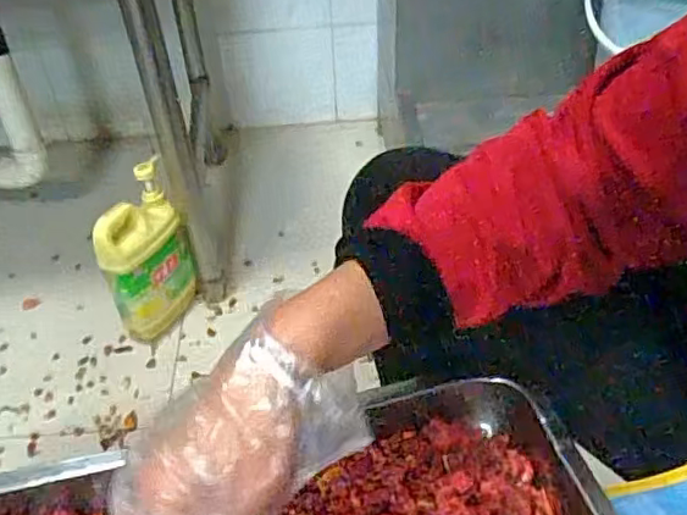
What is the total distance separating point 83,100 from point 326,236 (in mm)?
557

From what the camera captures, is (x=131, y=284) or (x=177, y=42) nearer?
(x=131, y=284)

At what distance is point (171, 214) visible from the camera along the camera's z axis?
0.955 m

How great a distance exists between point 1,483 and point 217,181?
968 millimetres

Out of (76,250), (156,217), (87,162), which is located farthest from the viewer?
(87,162)

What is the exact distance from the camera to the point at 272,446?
0.298 meters

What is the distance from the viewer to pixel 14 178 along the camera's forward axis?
1.091 m

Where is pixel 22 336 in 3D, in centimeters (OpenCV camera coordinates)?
(-49.8, 12.2, 103.9)

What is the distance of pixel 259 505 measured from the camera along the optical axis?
30.3 centimetres

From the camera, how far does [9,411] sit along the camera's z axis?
36.92 inches

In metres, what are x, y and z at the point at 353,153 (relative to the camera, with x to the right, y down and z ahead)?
(0.020, -0.218, 1.424)

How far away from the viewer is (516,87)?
1126mm

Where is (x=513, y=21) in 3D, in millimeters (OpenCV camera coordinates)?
(263, -367, 1066)

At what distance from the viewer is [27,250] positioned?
3.949ft

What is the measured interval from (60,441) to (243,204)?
57.5 cm

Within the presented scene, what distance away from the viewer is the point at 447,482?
40.5cm

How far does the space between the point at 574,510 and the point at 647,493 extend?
57mm

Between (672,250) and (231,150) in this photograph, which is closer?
(672,250)

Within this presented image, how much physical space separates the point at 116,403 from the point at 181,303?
17.5 centimetres

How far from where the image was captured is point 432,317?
15.47 inches

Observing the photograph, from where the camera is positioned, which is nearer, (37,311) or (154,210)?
(154,210)

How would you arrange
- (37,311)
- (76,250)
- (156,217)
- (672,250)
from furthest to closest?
(76,250) → (37,311) → (156,217) → (672,250)

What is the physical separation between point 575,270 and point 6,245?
43.13 inches
